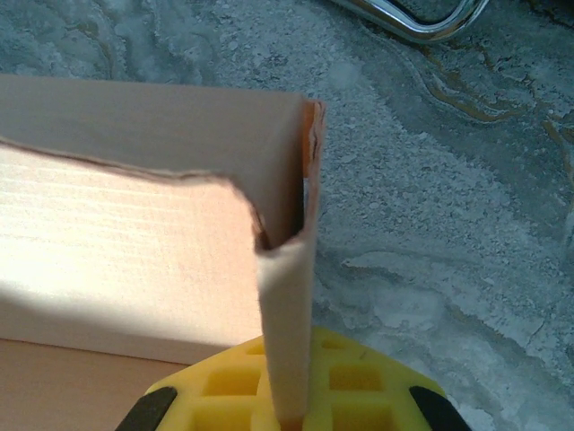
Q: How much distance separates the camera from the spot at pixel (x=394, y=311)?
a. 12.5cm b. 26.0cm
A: a
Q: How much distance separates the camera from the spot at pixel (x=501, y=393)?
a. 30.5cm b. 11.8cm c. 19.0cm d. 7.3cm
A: b
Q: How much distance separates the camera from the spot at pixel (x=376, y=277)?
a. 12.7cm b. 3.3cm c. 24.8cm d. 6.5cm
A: a
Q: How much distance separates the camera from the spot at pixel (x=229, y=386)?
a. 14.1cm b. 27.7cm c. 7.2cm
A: c
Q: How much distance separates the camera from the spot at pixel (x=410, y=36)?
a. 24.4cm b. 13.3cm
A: b
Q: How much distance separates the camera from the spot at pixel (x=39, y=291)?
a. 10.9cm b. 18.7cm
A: a
